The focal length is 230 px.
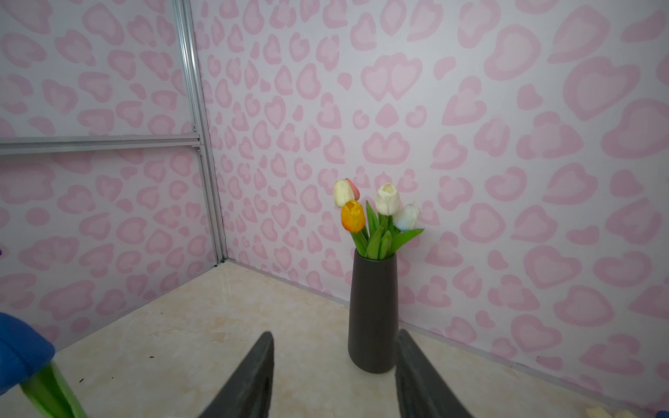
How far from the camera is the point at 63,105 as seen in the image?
20.06 inches

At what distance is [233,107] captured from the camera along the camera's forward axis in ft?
2.241

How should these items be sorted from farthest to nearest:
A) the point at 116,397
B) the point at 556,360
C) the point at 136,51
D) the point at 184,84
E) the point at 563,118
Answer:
the point at 184,84, the point at 136,51, the point at 556,360, the point at 116,397, the point at 563,118

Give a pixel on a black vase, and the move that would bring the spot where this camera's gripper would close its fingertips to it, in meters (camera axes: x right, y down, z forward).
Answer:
(373, 311), offset (0.070, 0.109, 0.301)

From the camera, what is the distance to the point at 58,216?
0.523 meters

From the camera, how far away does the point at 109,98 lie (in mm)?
569

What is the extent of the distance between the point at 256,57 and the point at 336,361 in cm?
69.2

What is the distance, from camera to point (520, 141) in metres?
0.383

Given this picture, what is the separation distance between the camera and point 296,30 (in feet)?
1.756

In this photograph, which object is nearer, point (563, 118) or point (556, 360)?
point (563, 118)

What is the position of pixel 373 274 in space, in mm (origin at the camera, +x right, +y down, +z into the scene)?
(66, 98, 381)

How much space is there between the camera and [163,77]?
2.163 feet

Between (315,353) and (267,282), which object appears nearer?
(315,353)

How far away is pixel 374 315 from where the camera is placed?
0.396 metres

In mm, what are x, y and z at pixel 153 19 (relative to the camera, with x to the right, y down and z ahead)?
(-475, -475, 623)

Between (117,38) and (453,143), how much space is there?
805mm

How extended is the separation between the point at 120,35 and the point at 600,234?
104.9 cm

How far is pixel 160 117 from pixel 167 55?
0.161 metres
